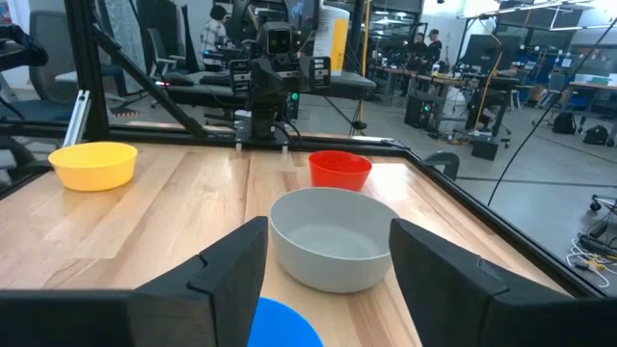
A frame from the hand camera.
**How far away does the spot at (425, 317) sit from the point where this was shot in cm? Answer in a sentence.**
The depth at the spot at (425, 317) is 8.2 centimeters.

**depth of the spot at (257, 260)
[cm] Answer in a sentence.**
Looking through the camera, the spot at (257, 260) is about 8.9 centimeters away.

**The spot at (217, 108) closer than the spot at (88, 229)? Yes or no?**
no

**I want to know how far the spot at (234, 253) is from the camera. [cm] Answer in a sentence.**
In camera coordinates, the spot at (234, 253) has a depth of 7.5 centimeters.

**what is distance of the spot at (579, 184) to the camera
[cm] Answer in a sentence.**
In camera coordinates, the spot at (579, 184) has a depth of 384.6 centimeters.

